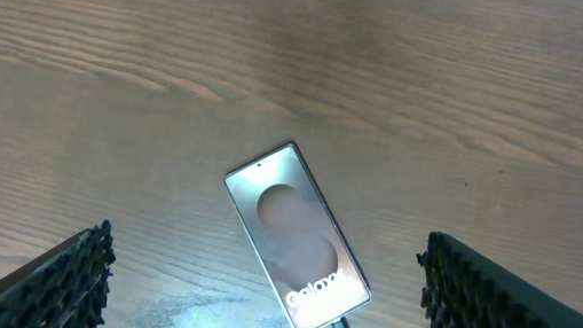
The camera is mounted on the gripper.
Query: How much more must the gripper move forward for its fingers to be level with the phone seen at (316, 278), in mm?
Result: 179 millimetres
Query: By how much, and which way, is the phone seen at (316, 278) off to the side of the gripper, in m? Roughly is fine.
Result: Right by 0.04 metres
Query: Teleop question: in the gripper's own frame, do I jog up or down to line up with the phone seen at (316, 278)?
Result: Down
